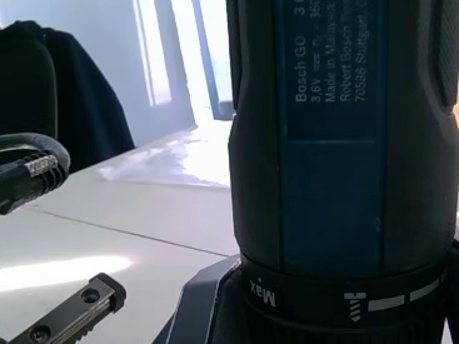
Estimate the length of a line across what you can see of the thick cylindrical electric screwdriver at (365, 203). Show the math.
Actual span: about 3.5 cm
Edge pixels: (233, 203), (455, 203)
Span in the image = 455 - 233 = 222 px
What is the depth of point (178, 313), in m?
0.075
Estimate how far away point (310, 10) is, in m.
0.062
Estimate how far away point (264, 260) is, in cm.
7.6
